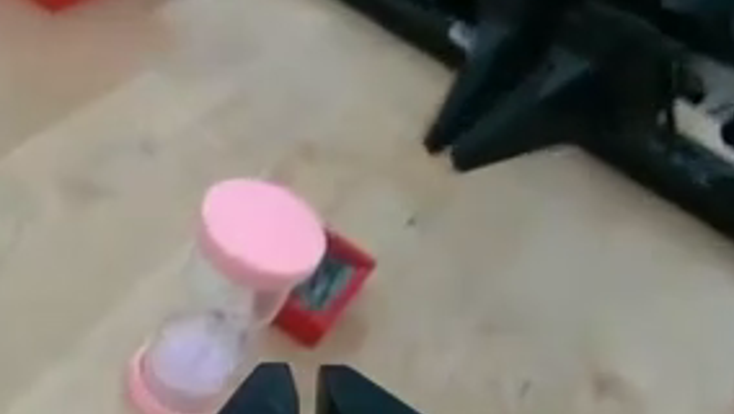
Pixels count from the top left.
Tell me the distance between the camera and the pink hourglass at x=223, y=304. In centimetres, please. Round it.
Approximately 28 centimetres.
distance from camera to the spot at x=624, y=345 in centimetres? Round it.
Approximately 49 centimetres.
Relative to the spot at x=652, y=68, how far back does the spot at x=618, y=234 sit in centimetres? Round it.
Approximately 24 centimetres.
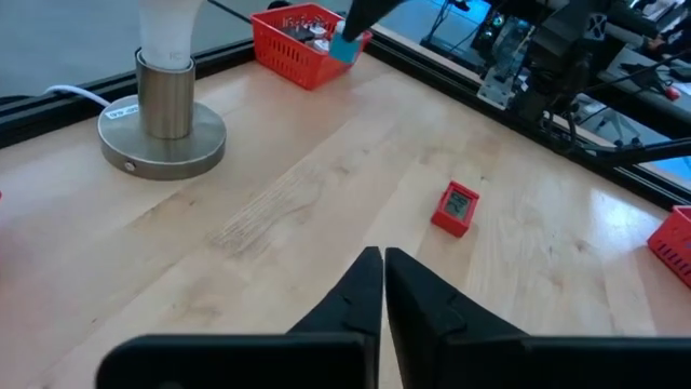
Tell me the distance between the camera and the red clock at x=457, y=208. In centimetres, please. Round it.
Approximately 35 centimetres.
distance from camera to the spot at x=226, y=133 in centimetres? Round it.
Approximately 32 centimetres.
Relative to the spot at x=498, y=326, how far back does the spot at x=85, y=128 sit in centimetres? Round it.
Approximately 23 centimetres.
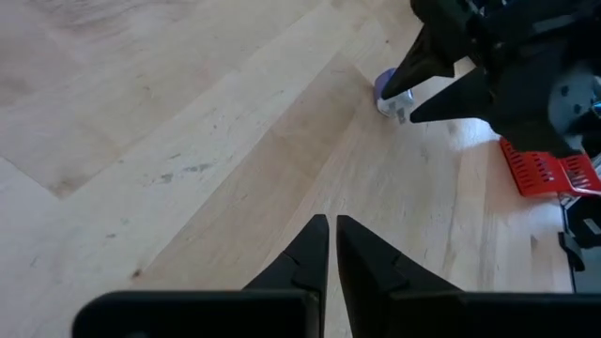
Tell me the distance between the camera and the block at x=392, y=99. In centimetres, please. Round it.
Approximately 28 centimetres.
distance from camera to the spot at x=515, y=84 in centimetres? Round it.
Approximately 19 centimetres.
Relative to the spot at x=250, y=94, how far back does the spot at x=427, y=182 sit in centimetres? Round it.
Approximately 8 centimetres.
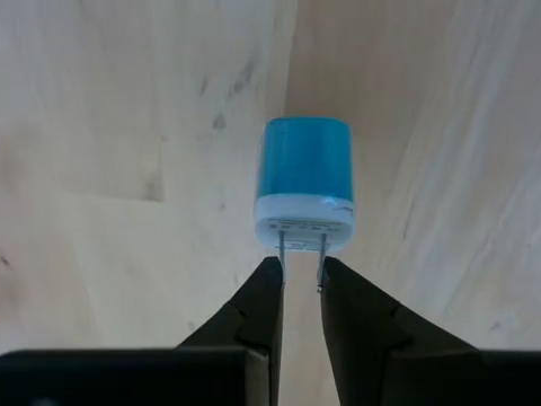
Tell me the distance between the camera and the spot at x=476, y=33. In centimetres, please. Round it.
Approximately 12 centimetres.
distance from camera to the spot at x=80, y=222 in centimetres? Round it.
Approximately 17 centimetres.
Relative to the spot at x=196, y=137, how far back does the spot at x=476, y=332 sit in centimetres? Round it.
Approximately 7 centimetres.
